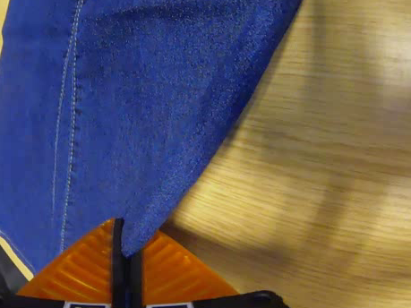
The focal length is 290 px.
range the blue denim jeans located at x=144, y=36 to pixel x=314, y=11 - 8 cm
closer one (the blue denim jeans located at x=144, y=36, pixel x=329, y=132) - Pixel x=329, y=132
d(pixel x=360, y=173, pixel x=329, y=132) - 2 cm
dist pixel x=43, y=258 to pixel x=285, y=69 - 25 cm
greater camera distance (pixel x=237, y=283, pixel x=360, y=173) - Pixel x=237, y=283
pixel x=237, y=283 to pixel x=81, y=180 dist - 12 cm
viewer distance to pixel x=43, y=258 - 22 cm
